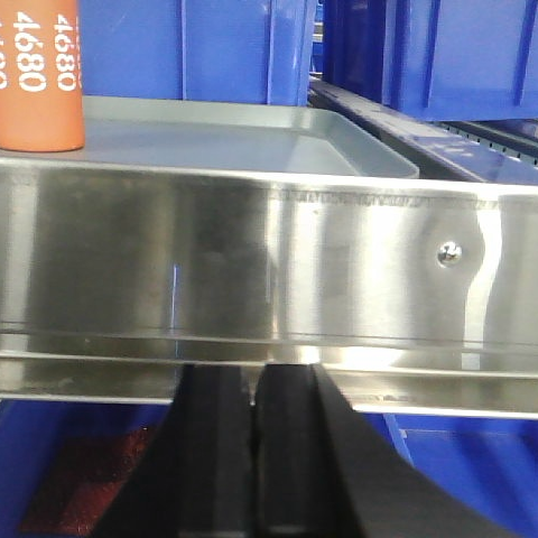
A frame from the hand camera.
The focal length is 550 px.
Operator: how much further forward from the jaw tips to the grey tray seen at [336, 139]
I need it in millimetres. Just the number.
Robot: 293
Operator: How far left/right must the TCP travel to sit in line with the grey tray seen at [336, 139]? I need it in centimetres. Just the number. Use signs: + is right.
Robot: +6.7
